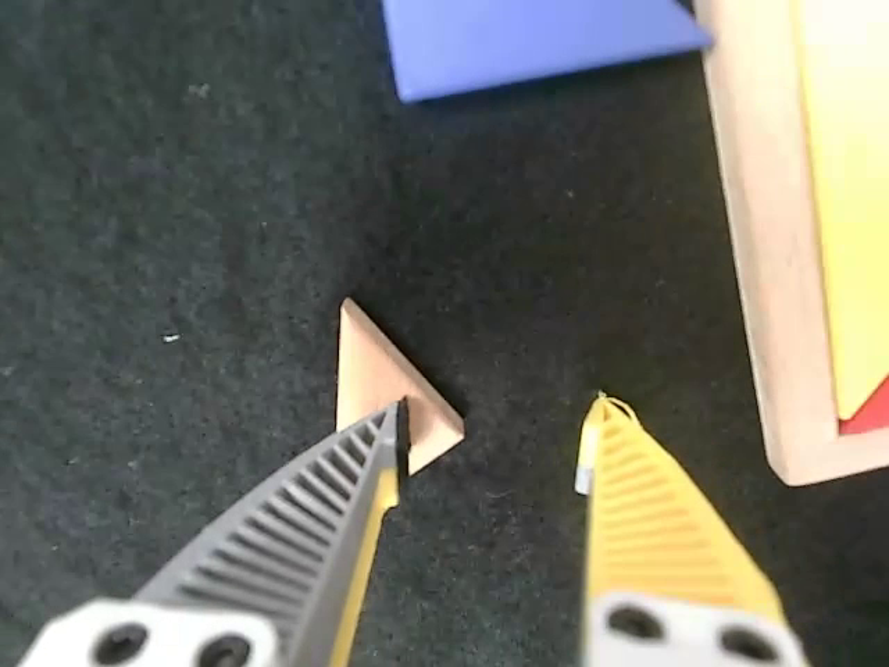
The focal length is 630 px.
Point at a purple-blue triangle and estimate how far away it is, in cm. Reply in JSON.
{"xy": [452, 47], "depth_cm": 9.6}
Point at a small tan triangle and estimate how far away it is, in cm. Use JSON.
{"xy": [378, 375], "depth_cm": 11.9}
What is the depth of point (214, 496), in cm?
13.4
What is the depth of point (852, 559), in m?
0.14
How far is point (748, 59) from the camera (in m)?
0.09
